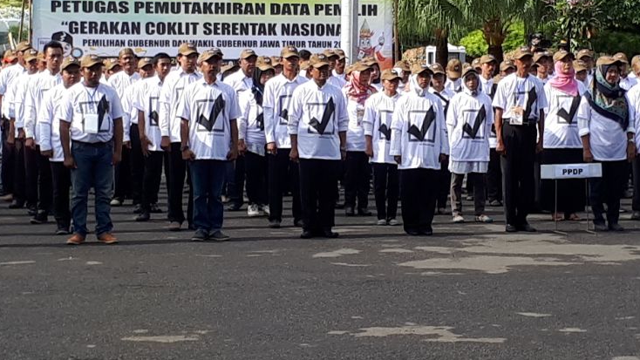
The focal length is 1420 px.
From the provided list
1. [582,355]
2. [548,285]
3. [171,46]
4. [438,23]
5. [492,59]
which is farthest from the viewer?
[438,23]

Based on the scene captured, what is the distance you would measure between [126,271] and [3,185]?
841cm

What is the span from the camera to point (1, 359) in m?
8.60

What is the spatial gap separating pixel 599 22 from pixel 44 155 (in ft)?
45.1

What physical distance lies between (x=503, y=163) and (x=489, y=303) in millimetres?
5674

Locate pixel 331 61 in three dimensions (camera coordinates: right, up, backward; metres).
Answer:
(0.14, 1.40, -16.73)

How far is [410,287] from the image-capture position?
1155cm

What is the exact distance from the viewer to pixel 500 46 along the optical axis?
3817cm

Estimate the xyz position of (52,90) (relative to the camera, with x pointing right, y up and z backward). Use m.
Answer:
(-2.94, 0.99, -15.56)

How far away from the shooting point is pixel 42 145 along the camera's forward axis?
53.5 ft

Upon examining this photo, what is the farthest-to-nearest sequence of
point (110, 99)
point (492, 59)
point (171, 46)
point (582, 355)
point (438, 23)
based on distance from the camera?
point (438, 23) > point (171, 46) > point (492, 59) > point (110, 99) > point (582, 355)

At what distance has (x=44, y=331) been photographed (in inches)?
373

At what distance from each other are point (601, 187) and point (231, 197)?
5.27 metres

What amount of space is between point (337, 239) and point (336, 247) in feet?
2.54

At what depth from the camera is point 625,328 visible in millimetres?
9671

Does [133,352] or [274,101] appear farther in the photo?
[274,101]

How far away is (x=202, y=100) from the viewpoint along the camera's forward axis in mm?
14953

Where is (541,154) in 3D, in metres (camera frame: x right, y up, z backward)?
(2.59, 0.30, -16.54)

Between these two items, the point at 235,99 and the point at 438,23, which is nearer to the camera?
the point at 235,99

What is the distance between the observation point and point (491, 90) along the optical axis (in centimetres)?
1825

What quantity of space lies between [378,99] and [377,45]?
283 inches

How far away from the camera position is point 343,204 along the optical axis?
19101mm

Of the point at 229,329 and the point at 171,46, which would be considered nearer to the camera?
the point at 229,329
